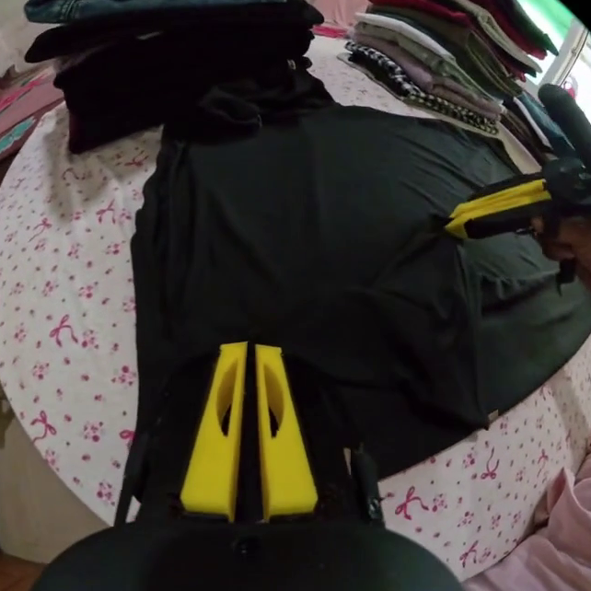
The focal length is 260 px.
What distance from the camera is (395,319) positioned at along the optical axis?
22.8 centimetres

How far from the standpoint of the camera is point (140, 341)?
18.6 centimetres

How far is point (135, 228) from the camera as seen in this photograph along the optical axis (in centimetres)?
23.7

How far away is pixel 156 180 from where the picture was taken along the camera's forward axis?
252 mm

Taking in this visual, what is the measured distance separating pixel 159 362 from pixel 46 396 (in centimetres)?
12.5

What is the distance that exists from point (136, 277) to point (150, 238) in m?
0.040

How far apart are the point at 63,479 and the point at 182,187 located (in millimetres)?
316

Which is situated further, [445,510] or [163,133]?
[163,133]

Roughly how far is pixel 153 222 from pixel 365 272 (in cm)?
20.9

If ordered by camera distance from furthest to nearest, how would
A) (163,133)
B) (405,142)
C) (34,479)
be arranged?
1. (405,142)
2. (163,133)
3. (34,479)

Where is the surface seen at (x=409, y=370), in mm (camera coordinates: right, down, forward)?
(101, 61, 211)

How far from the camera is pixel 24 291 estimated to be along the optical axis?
18.5cm

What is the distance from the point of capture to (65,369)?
0.165 metres

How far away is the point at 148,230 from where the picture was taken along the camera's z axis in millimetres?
221

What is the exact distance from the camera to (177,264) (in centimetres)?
21.7

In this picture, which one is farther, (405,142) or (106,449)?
(405,142)

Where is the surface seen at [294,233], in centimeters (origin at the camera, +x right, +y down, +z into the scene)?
(0.0, -6.1, 25.3)

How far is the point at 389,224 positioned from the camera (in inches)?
11.21

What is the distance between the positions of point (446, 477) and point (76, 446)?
0.344 m

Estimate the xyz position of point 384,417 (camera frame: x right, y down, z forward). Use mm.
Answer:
(75, 94, 190)

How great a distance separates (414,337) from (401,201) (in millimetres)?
177

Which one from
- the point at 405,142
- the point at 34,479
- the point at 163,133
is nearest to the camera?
the point at 34,479
